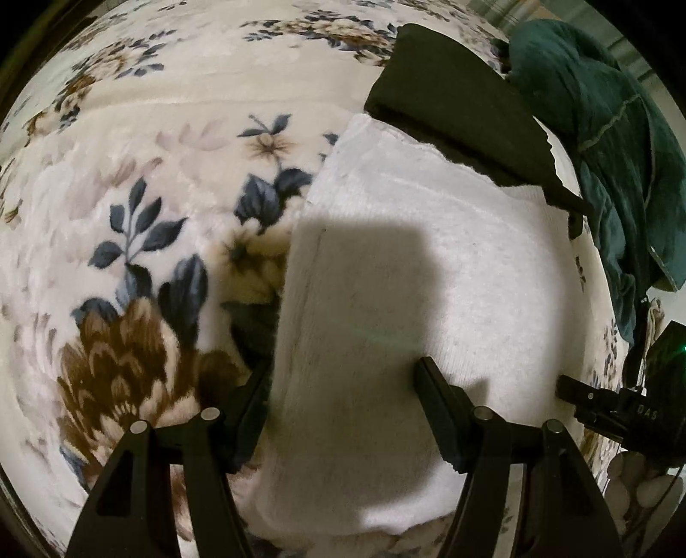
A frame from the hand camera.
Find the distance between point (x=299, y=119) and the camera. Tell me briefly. Around 18.9 cm.
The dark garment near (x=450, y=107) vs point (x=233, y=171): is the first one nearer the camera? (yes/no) no
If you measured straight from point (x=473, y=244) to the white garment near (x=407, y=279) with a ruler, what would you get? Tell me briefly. Roughly 6.0 cm.
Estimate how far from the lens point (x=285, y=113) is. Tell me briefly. Close to 18.6 cm.
